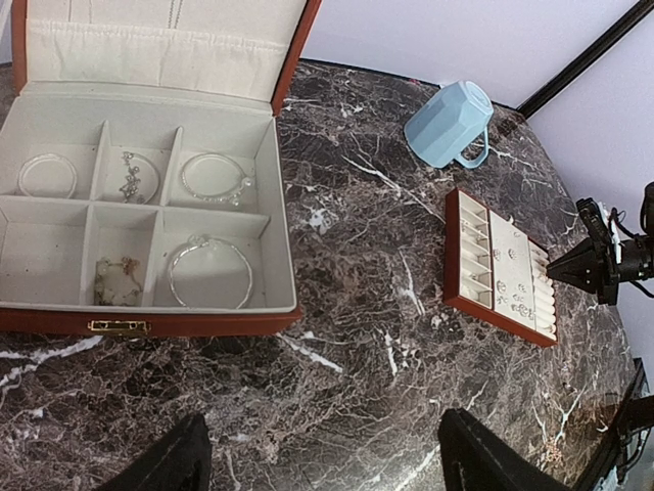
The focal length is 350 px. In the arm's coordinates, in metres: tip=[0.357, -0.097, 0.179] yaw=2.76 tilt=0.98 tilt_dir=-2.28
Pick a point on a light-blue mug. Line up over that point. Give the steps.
Light-blue mug: pixel (455, 117)
Where the gripper would land: (225, 422)
Error right in the picture: about 0.217 m
Error up in the picture: about 0.324 m
Picture right, in the arm's axes = (cos(yaw), sin(yaw)) = (cos(2.76), sin(2.76)) = (-0.928, 0.372)
Picture up, in the arm's axes = (-sin(yaw), cos(yaw)) = (-0.372, -0.928)
Move = error right * picture right + error up * picture up = 0.217 * (-0.928, 0.372) + 0.324 * (-0.372, -0.928) = (-0.322, -0.220) m
New position = tip + move = (0.357, -0.097) + (-0.322, -0.220) = (0.035, -0.317) m
Distance to move = sqrt((-0.322)^2 + (-0.220)^2) = 0.390 m
Lined up before moving (within 0.02 m)? 0.390 >= 0.02, so no
